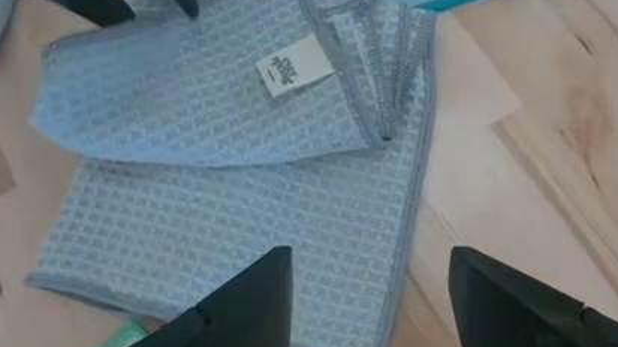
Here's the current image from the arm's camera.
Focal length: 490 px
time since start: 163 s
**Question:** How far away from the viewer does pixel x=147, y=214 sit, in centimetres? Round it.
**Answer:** Roughly 26 cm

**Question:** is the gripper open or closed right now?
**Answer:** it's open

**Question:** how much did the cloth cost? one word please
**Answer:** unknown

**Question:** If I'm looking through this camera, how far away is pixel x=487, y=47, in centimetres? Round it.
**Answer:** Roughly 26 cm

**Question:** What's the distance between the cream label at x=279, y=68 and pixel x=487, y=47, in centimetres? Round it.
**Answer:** Roughly 11 cm

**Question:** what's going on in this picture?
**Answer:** a waffle-textured cloth lies partly folded on a wooden surface, with two dark gripper fingers at the bottom of the view.

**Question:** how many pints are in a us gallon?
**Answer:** there are 8 pints in a us gallon.

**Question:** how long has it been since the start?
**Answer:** 163 seconds

